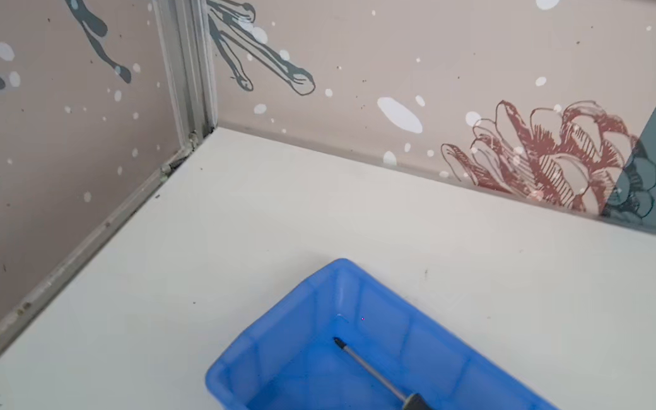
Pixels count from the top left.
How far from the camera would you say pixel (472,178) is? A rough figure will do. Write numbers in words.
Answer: Fifty-five centimetres
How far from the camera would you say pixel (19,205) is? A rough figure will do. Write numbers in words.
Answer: Forty centimetres
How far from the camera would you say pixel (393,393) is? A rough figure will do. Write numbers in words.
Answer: Thirty-one centimetres
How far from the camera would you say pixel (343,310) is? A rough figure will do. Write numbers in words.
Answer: Thirty-five centimetres
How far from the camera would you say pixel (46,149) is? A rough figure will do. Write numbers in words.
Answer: Forty-one centimetres
